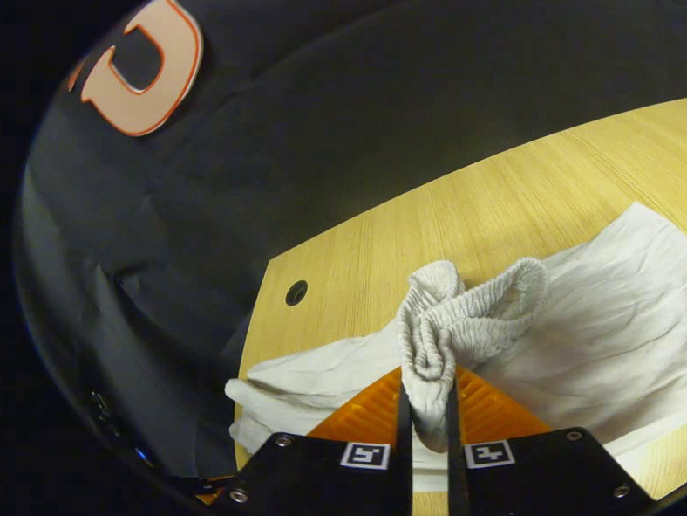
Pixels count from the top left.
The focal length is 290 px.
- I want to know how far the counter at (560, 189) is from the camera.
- 0.297 meters or so.
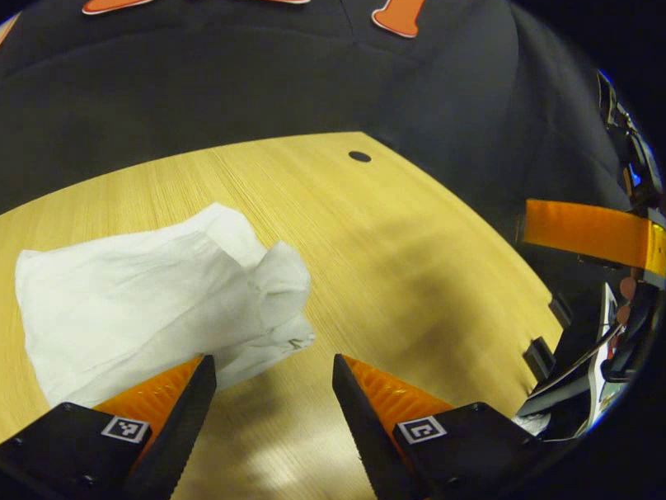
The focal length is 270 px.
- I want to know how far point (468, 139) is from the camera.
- 0.606 meters or so.
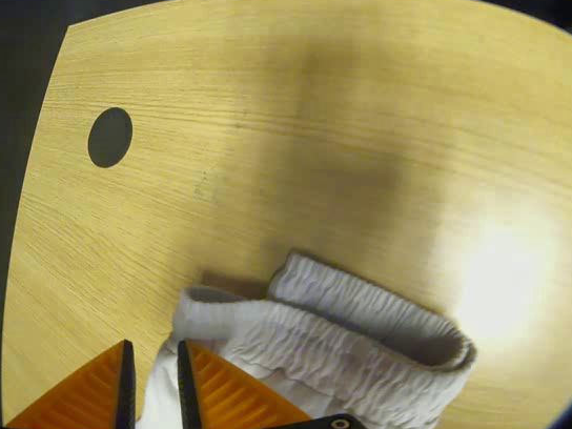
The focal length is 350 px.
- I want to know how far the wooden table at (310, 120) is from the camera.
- 0.200 meters or so.
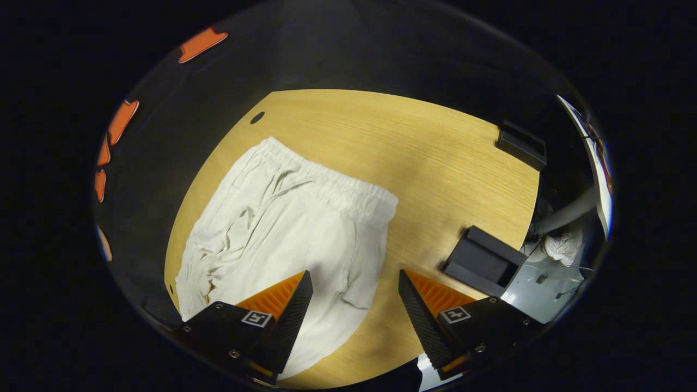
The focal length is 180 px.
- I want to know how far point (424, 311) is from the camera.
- 0.075 meters or so.
